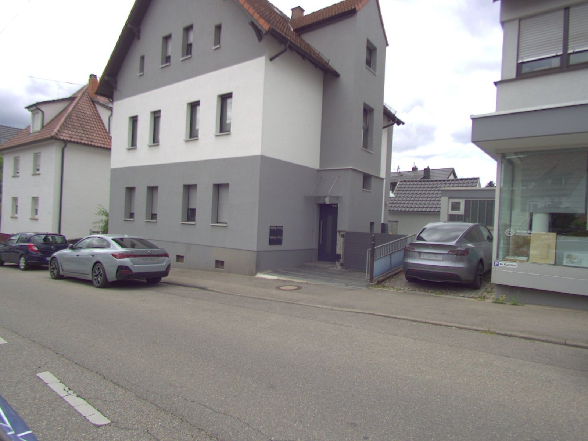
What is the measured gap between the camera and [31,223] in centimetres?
2415

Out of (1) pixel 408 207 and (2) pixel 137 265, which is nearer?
(2) pixel 137 265

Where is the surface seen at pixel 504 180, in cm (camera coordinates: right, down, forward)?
(561, -104, 992)

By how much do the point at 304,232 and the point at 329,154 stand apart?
3271 mm

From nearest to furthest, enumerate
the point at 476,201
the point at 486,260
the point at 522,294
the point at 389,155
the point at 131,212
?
the point at 522,294 < the point at 486,260 < the point at 476,201 < the point at 131,212 < the point at 389,155

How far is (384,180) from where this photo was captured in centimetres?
1689

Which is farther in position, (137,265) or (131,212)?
(131,212)

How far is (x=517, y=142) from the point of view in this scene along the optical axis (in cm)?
786

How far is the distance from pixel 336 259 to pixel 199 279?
5704 millimetres

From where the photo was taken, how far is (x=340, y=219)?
1447cm

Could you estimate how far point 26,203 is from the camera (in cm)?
2485

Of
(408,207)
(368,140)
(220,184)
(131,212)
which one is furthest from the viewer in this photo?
(408,207)

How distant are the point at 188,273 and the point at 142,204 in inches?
188

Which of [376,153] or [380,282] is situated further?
[376,153]

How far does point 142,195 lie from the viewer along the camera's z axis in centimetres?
1624

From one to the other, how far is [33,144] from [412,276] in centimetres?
2513

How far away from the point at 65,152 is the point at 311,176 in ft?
56.5

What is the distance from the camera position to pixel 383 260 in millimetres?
13248

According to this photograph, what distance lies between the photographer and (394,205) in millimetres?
24464

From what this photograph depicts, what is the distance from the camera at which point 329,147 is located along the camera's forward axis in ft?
49.3

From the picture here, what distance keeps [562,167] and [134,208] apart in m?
16.2

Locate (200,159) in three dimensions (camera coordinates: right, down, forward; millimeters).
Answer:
(-3618, -2294, 14016)

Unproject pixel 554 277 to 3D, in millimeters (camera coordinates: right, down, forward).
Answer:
(5310, 1134, 7630)
